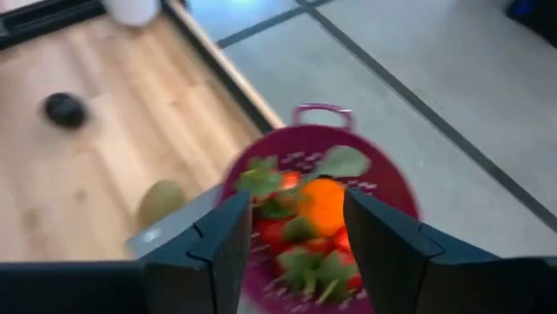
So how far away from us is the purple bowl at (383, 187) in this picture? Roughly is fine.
0.24 meters.

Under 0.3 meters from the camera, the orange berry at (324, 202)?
Yep.

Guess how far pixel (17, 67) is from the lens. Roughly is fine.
0.51 meters.

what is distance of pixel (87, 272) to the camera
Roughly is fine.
0.04 meters.

